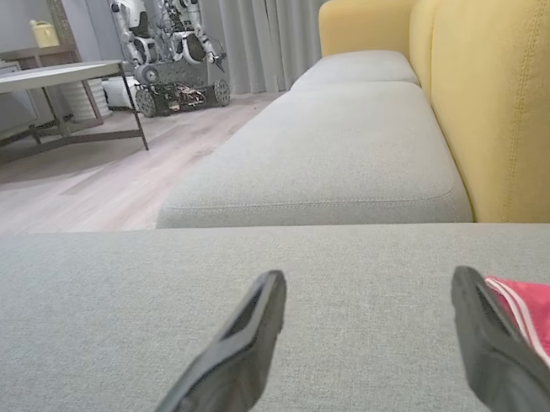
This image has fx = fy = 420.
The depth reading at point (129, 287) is 0.4 m.
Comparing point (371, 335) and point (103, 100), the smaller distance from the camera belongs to point (371, 335).
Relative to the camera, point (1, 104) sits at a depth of 2.7 m.
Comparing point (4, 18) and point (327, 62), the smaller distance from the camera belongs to point (327, 62).
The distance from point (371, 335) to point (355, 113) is 0.9 m.
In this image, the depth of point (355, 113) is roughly 1.1 m.
